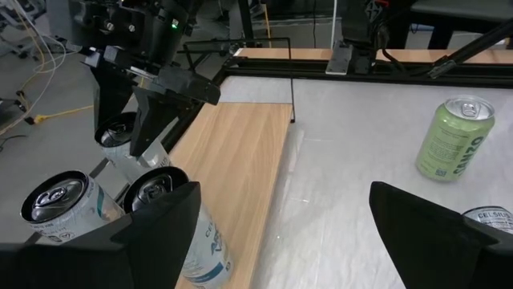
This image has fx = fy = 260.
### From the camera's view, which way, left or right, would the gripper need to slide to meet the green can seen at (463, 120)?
right

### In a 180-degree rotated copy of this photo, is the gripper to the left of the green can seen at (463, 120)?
no

